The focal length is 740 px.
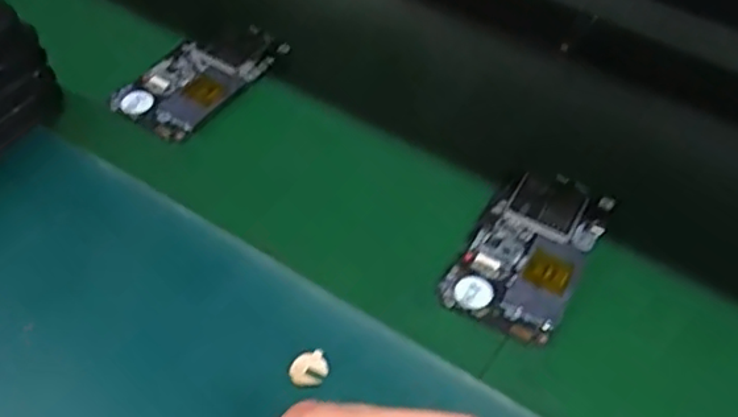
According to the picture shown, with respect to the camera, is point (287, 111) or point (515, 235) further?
point (287, 111)

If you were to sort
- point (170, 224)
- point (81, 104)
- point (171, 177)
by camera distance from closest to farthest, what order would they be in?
point (170, 224)
point (81, 104)
point (171, 177)

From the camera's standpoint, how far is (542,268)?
41.6 centimetres

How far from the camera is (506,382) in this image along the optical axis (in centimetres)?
37.5

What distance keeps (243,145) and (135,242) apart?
17.5 cm

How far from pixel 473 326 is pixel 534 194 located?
0.339ft

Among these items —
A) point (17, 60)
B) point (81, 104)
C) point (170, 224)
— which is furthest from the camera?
point (81, 104)

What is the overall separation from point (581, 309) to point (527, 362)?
0.149ft

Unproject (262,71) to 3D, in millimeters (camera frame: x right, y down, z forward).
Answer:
(-75, -97, 521)

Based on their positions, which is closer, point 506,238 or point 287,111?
point 506,238

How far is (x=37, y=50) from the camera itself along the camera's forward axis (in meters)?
0.440

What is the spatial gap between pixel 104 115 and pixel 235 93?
8.6 cm

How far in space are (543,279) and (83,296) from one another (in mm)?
245

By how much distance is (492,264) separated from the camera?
1.368ft

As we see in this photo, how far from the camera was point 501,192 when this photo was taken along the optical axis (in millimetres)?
453

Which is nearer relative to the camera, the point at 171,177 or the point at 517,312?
the point at 517,312

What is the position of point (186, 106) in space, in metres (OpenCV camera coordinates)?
(-0.121, -0.068, 0.489)

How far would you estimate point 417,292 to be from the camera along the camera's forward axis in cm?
39.9

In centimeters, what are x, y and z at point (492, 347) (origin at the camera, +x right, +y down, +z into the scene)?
(6.5, 7.3, 38.7)

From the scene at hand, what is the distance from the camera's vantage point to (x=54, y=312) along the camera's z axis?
1.211 feet

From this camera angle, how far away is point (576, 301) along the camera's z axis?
1.322ft

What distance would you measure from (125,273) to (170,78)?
0.180m

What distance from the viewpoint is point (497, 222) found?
43.8cm
